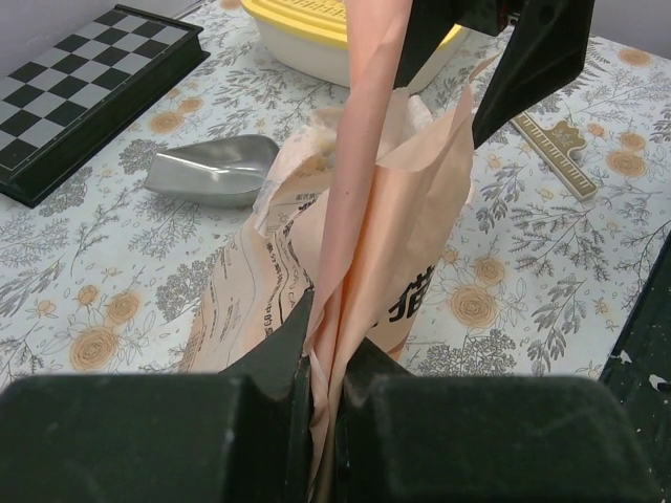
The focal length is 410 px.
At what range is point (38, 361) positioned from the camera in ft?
1.118

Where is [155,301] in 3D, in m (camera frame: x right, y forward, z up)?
(-0.154, 0.368, -0.041)

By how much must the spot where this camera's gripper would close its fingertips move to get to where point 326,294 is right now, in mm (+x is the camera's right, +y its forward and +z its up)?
(1, -65, 10)

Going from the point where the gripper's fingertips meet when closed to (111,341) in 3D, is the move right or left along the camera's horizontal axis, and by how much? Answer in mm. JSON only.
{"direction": "left", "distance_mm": 183}

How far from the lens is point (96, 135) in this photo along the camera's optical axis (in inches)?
18.54

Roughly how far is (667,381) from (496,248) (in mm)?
166

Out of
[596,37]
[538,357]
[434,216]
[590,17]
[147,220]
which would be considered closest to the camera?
[434,216]

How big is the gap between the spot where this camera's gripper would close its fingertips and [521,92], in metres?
0.193

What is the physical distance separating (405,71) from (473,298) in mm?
196

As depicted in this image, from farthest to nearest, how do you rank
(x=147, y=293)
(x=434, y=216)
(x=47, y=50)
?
1. (x=47, y=50)
2. (x=147, y=293)
3. (x=434, y=216)

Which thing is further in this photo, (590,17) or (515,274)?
(515,274)

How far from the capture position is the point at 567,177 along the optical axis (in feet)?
1.396

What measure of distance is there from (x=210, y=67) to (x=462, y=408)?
619mm

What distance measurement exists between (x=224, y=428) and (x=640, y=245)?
0.465 metres

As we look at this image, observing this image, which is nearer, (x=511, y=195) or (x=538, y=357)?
(x=538, y=357)

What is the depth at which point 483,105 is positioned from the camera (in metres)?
0.244

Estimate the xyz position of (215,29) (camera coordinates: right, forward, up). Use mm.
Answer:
(-169, 615, 341)

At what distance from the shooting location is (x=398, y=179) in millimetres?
82

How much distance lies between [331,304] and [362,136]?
3.4 centimetres

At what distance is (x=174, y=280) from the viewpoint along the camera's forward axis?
1.245ft

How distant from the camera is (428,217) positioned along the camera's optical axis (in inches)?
3.92

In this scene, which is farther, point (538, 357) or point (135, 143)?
point (135, 143)

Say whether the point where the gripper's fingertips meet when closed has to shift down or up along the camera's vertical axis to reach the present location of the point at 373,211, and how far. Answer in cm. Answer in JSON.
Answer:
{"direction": "up", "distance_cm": 2.7}

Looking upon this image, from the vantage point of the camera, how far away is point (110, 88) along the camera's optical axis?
1.578 feet

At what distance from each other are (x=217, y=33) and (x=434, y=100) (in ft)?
1.127

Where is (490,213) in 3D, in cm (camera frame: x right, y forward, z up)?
(16.4, 41.2, 4.2)

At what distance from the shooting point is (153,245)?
40.1cm
